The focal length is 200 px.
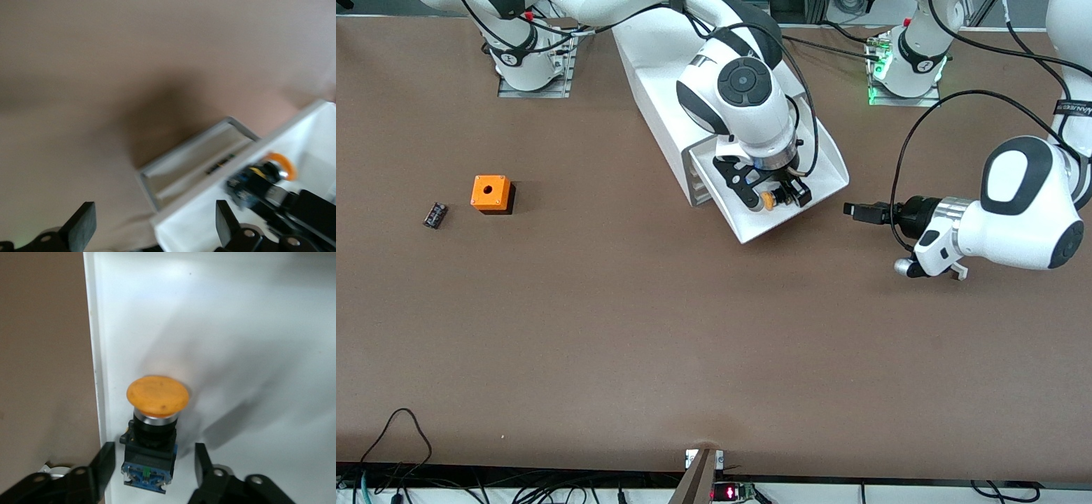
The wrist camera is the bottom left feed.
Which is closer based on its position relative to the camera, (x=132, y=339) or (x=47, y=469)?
(x=132, y=339)

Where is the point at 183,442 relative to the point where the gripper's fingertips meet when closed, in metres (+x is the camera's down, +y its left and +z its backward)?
(-0.008, -0.022, -0.001)

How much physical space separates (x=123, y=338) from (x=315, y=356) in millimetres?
124

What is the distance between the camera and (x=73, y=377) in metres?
0.40

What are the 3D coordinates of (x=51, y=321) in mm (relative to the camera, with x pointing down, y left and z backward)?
(-104, 212, -363)

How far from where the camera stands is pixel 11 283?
0.34 metres

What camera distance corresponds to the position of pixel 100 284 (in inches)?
5.01

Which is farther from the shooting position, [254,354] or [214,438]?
[214,438]

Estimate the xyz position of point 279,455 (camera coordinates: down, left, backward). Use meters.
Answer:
(0.061, -0.087, -0.159)

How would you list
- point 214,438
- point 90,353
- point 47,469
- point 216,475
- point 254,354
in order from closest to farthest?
point 216,475, point 254,354, point 214,438, point 90,353, point 47,469

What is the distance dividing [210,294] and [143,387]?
0.07 metres

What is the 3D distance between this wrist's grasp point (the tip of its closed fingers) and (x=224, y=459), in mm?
57

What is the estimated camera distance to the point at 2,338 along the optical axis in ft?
1.28

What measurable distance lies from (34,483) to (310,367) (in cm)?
17.2

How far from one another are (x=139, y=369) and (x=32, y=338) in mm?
342

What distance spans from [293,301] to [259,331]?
0.02 m

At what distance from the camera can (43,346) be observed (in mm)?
385

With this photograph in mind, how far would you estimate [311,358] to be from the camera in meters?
0.13

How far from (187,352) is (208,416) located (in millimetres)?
52

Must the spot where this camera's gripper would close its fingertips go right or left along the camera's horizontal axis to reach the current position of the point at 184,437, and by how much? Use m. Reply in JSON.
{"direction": "right", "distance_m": 0.023}

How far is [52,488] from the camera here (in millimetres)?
108

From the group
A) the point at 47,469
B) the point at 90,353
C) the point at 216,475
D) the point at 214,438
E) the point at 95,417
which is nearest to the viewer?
the point at 216,475

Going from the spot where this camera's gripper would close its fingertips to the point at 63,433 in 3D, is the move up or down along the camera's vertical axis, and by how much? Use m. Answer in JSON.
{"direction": "down", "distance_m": 0.069}

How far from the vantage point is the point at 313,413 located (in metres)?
0.14

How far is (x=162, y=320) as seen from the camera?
13.0cm

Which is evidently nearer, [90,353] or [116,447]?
[116,447]

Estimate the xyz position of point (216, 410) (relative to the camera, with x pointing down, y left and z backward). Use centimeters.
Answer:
(2.4, -3.5, -15.0)
